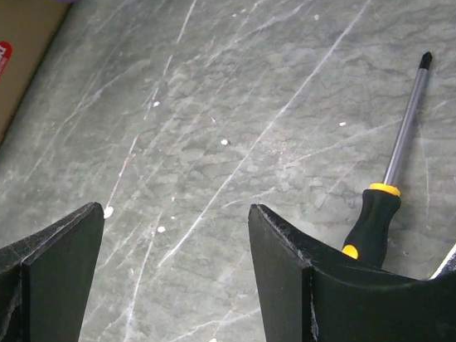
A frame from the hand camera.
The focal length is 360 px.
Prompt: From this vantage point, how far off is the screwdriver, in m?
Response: ~0.198 meters.

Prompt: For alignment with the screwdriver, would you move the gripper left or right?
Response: Right.

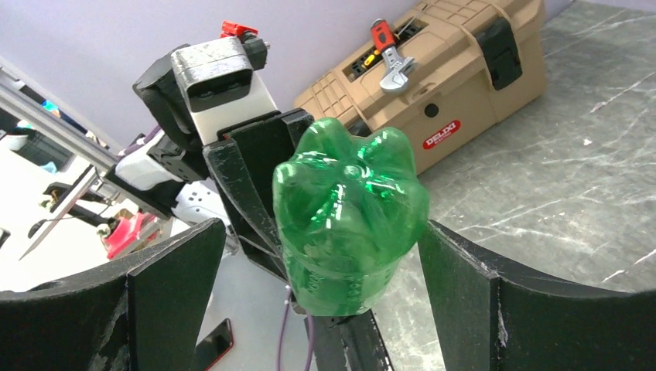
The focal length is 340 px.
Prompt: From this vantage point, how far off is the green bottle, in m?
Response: ~0.120 meters.

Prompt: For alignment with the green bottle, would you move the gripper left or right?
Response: Right.

